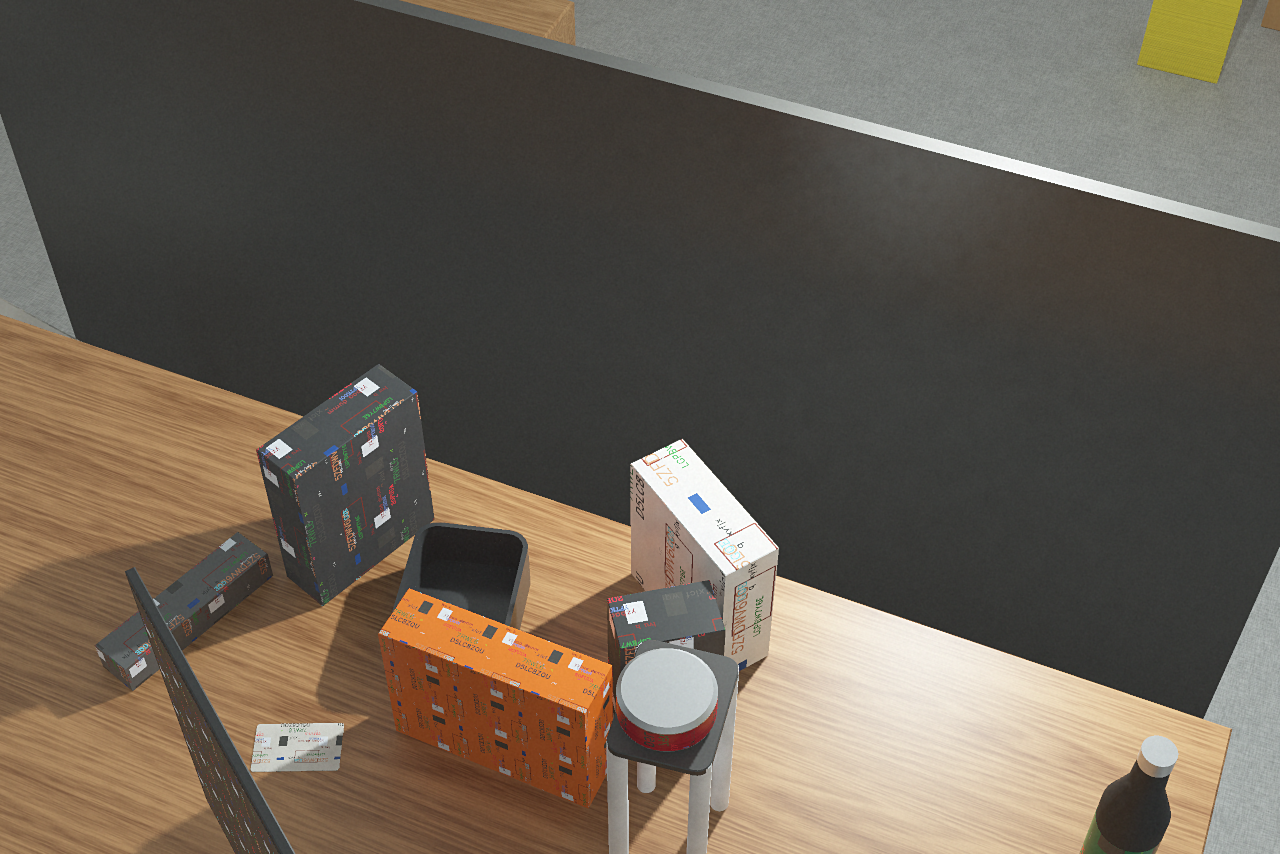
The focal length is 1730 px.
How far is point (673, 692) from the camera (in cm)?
143.6
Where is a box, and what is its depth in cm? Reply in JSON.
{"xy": [703, 545], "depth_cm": 164.7}
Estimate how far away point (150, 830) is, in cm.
164.3
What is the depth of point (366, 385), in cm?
175.1
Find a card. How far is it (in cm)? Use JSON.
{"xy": [297, 747], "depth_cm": 170.3}
